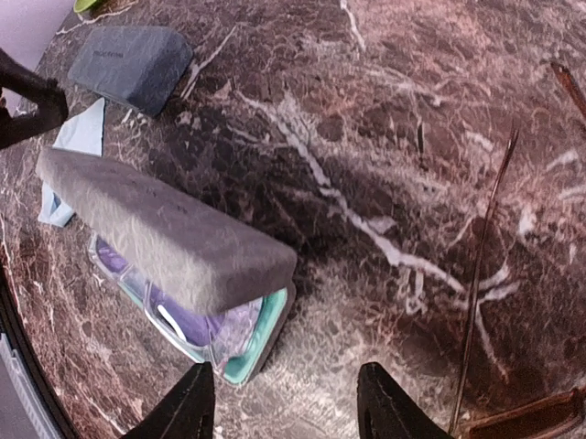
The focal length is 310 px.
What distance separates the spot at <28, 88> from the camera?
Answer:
9.3 cm
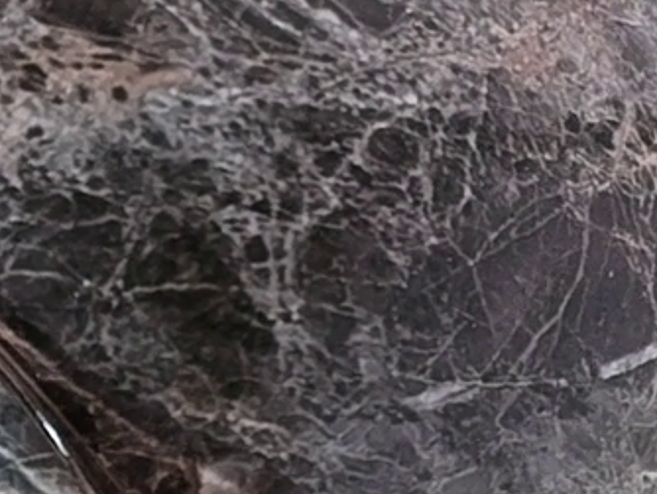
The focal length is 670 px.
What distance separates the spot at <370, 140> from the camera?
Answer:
9.8 cm
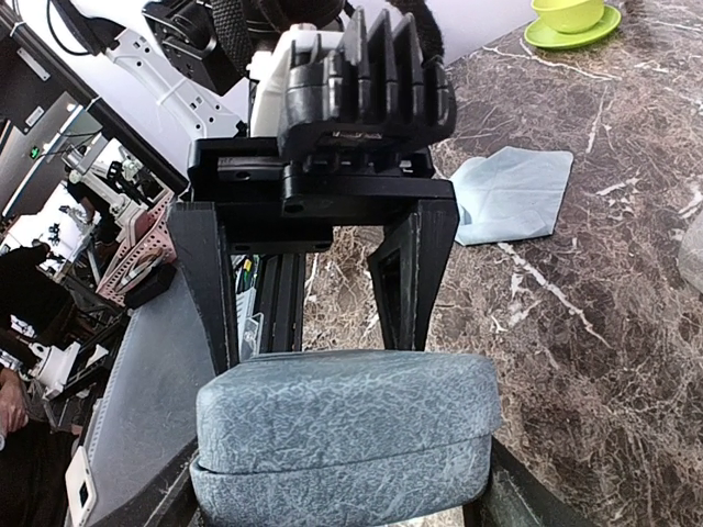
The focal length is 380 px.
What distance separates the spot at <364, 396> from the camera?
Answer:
6.8 cm
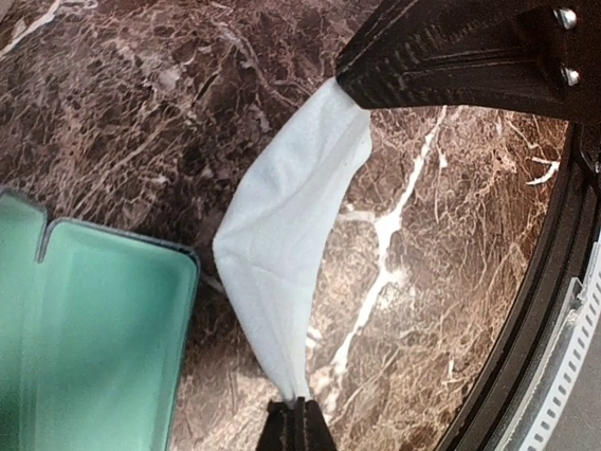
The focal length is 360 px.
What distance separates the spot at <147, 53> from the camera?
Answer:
15.5 cm
